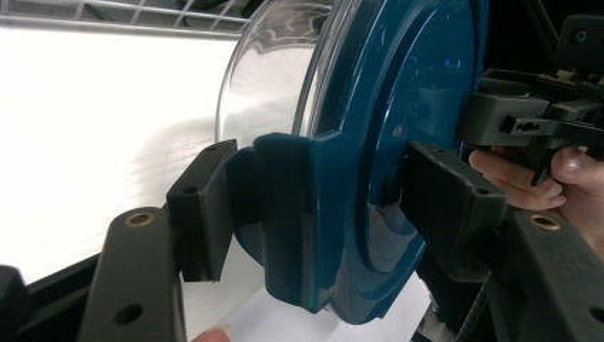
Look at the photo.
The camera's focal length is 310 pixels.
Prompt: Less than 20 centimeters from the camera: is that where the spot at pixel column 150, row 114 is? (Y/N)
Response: N.

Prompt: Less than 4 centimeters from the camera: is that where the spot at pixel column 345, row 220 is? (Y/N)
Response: N.

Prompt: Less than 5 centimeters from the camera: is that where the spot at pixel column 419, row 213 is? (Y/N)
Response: N.

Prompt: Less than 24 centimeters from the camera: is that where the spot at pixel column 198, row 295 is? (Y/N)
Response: N.

